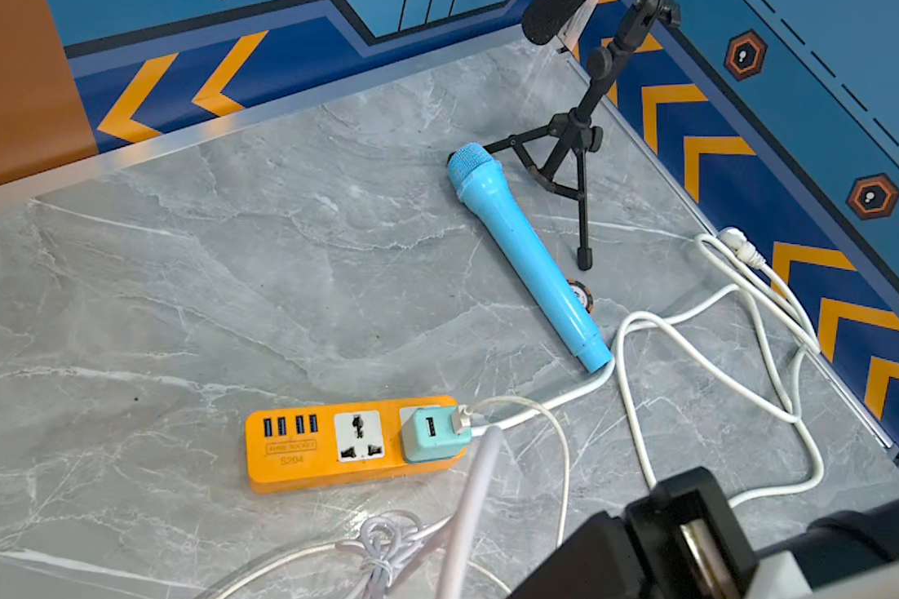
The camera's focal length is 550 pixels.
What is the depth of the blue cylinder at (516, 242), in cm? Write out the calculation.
Actual size ≈ 23.2 cm
Edge pixels: (461, 149), (593, 371)
Size in the image = √((593 − 461)² + (371 − 149)²) = 258 px
Depth = focal length × actual size ÷ size in the image = 550 × 23.2 ÷ 258 = 49.5 cm
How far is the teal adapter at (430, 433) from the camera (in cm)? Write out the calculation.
Actual size ≈ 4.8 cm
Edge pixels: (401, 437), (470, 429)
Size in the image = √((470 − 401)² + (437 − 429)²) = 69 px
Depth = focal length × actual size ÷ size in the image = 550 × 4.8 ÷ 69 = 38.3 cm
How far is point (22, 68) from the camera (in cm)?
39.0
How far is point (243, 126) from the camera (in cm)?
51.2
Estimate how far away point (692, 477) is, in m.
0.151
